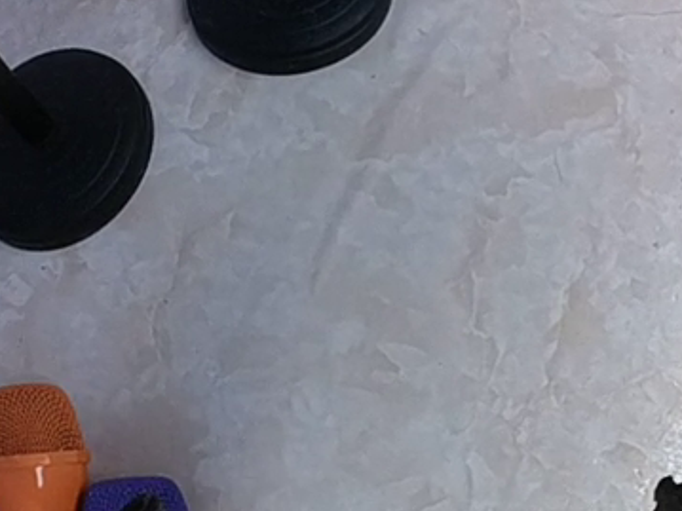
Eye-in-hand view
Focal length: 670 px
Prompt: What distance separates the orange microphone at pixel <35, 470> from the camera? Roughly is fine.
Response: around 0.24m

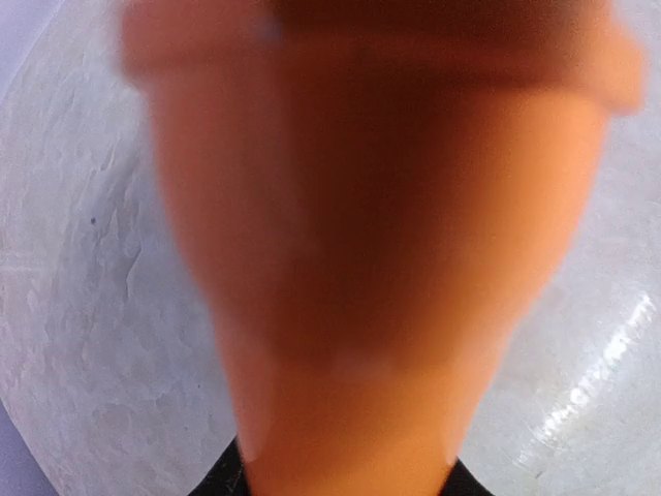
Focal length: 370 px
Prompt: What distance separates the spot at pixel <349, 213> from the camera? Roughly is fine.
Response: around 0.13m

